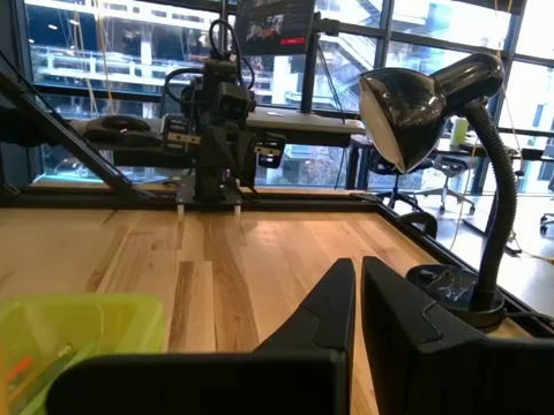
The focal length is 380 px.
- What's the camera's distance to the point at column 478, row 378?
[A] 0.036 m
[B] 0.074 m
- [A]
- What's the camera's distance to the point at column 13, row 301?
[A] 0.332 m
[B] 0.604 m
- [A]
- What's the camera's distance to the point at column 81, row 63?
[A] 5.796 m
[B] 2.957 m
[C] 4.140 m
[D] 8.115 m
- [B]
- What's the camera's distance to the point at column 203, row 97?
[A] 0.295 m
[B] 0.618 m
[C] 1.293 m
- [B]
- What's the camera's distance to the point at column 132, row 329?
[A] 0.339 m
[B] 0.588 m
- [A]
- What's the camera's distance to the point at column 2, row 80?
[A] 0.624 m
[B] 3.006 m
[C] 6.601 m
[D] 1.369 m
- [A]
- Range to the point at column 350, row 296?
[A] 0.159 m
[B] 0.332 m
[C] 0.076 m
- [C]
